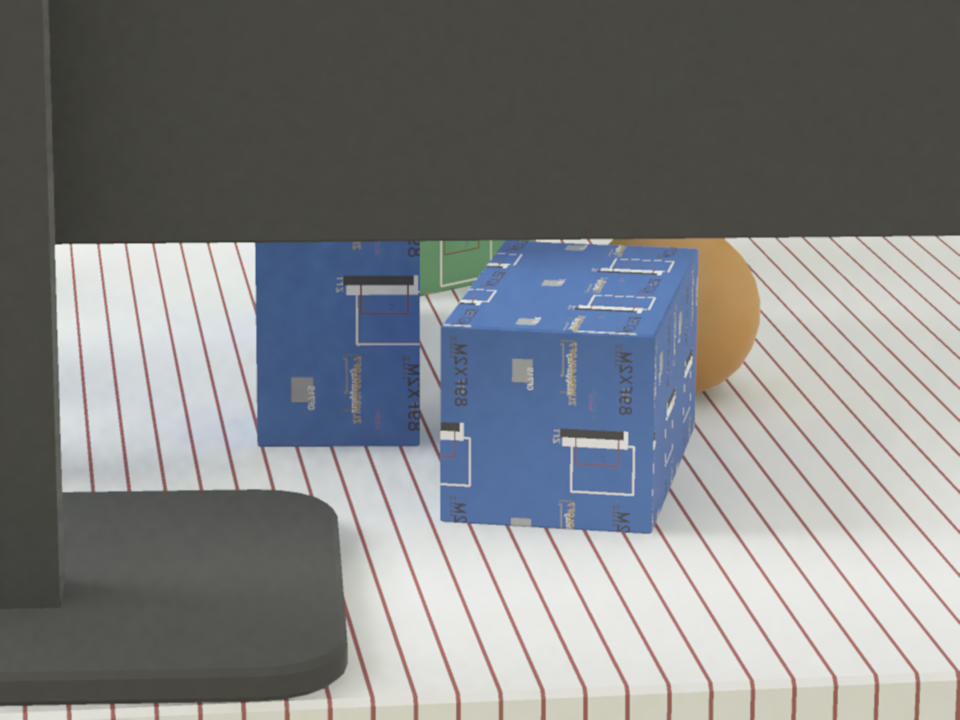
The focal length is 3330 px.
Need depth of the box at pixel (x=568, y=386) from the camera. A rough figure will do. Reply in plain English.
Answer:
The photo places the box at pixel (x=568, y=386) at a depth of 106cm.
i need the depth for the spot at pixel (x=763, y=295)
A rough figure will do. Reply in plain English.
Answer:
Along the camera's viewing axis, the spot at pixel (x=763, y=295) is 138cm out.
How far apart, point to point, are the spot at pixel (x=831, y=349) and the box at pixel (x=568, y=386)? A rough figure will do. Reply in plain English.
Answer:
Straight-line distance, the spot at pixel (x=831, y=349) to the box at pixel (x=568, y=386): 26cm.
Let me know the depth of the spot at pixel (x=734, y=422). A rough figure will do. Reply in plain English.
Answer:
From where the picture was taken, the spot at pixel (x=734, y=422) is about 119cm away.
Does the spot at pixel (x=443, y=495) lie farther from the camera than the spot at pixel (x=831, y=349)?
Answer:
no
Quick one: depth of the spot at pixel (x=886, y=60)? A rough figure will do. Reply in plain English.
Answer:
The spot at pixel (x=886, y=60) is at a depth of 97cm.
